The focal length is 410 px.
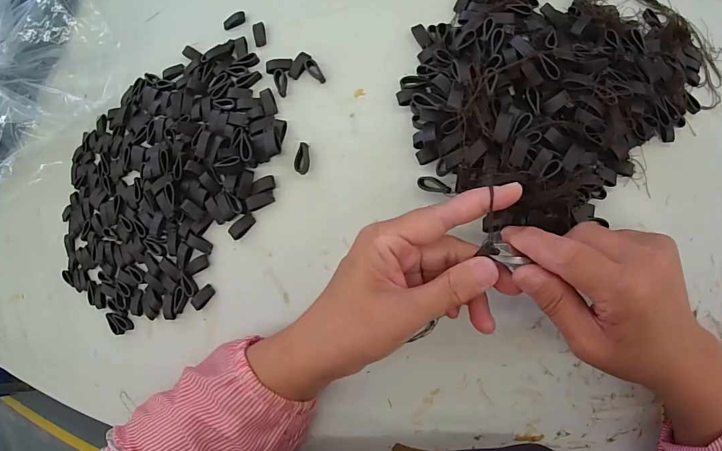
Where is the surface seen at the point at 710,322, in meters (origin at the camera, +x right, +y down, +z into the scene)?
(0.274, 0.090, 0.239)

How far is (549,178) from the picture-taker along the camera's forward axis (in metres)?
0.248

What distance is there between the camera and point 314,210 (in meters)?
0.308

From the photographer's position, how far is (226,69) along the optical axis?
33.2cm

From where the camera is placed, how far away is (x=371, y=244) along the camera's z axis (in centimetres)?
22.3

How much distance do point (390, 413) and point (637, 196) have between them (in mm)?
248

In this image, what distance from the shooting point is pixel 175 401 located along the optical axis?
0.772 ft

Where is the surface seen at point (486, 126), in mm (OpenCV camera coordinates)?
(85, -67, 266)

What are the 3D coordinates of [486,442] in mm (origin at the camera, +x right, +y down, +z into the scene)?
(84, 163, 266)

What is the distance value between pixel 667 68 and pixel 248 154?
334 mm

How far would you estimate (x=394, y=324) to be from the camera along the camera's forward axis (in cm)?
20.9

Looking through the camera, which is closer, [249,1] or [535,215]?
[535,215]

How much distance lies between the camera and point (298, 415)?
245 mm

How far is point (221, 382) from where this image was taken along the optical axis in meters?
0.228

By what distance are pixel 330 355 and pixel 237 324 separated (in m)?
0.127

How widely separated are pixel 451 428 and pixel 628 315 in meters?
0.161

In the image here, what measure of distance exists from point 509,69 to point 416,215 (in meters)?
0.138

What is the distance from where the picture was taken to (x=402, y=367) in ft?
0.933

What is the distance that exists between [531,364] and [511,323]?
0.116ft

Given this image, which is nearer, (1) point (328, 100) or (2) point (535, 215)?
(2) point (535, 215)
